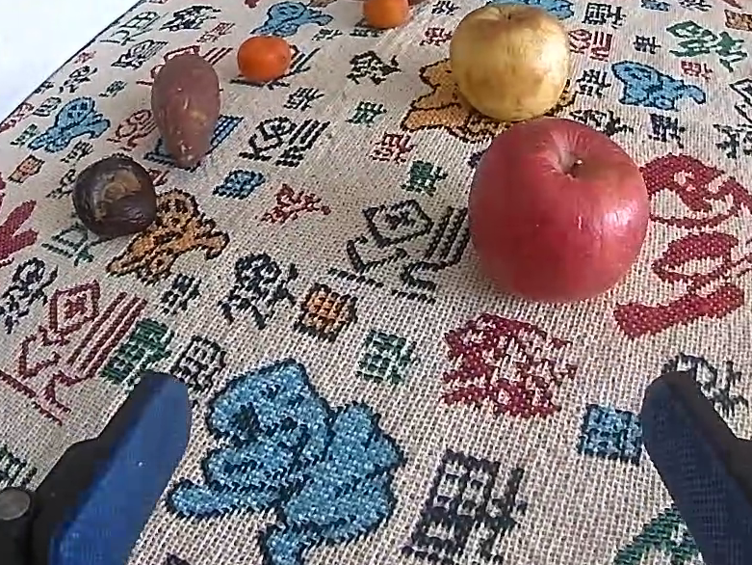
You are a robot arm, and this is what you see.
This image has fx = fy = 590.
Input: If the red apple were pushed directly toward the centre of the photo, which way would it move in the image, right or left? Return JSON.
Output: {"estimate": "left"}
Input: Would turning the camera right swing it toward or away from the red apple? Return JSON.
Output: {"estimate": "toward"}
